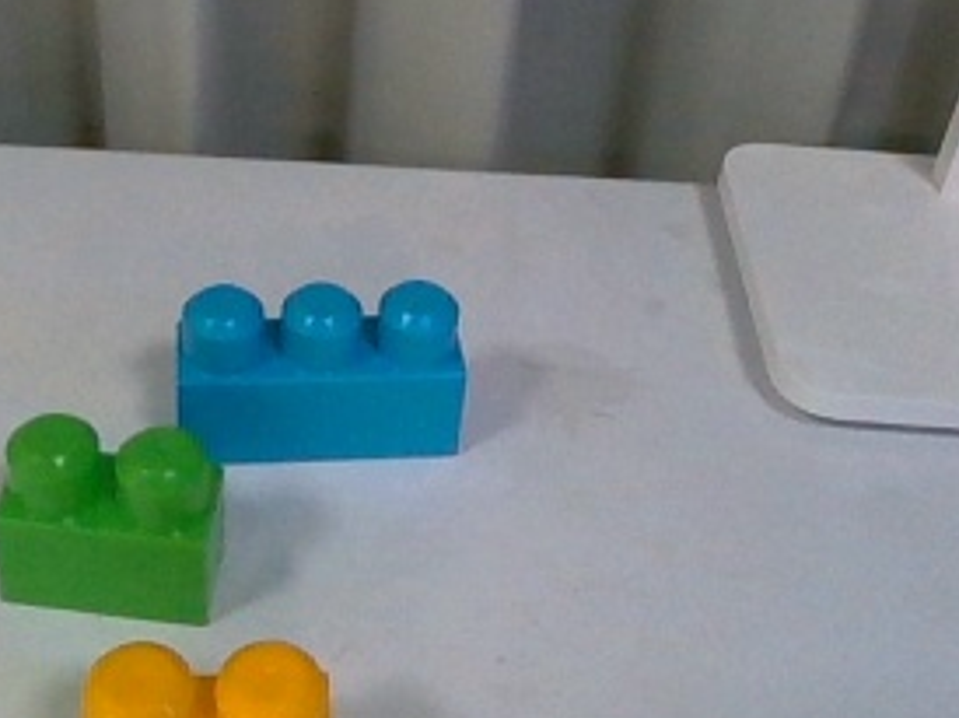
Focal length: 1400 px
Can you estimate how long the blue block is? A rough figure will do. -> The longest measurement of the blue block is around 94 millimeters.
